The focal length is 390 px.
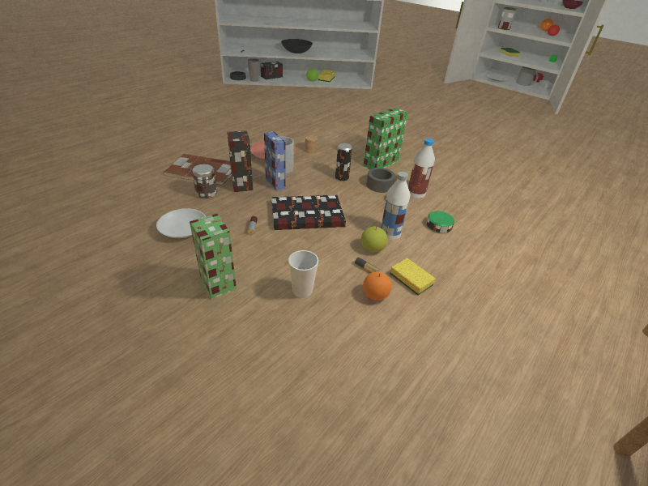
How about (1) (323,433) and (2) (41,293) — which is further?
(2) (41,293)

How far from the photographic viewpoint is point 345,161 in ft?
4.65

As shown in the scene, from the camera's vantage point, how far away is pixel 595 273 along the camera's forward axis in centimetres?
115.2

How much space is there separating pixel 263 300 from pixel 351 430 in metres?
0.38

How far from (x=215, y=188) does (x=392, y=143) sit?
2.297ft

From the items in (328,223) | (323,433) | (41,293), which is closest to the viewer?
(323,433)

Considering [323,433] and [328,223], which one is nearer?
[323,433]

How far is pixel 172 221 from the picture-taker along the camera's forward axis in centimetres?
120.8

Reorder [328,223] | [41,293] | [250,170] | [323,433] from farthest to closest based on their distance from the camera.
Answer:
[250,170] > [328,223] > [41,293] > [323,433]

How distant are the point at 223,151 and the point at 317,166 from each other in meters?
0.40

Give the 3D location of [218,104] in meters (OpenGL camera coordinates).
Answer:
(-0.540, 0.706, -1.992)

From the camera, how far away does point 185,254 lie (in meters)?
1.11

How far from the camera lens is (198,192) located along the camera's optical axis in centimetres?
131.4

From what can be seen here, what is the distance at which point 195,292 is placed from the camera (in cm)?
99.9

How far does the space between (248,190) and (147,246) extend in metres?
0.41

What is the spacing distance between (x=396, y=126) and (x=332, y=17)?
3.968ft

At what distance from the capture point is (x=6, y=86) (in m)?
2.01

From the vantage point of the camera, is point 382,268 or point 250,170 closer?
point 382,268

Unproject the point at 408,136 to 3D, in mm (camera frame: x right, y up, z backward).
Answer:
(397, 500, -1831)

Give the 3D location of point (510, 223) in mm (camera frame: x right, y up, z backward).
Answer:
(636, 68, -1327)

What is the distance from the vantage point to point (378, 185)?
1.41 m

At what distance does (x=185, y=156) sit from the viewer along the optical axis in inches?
59.92

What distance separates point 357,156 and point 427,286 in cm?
77.5
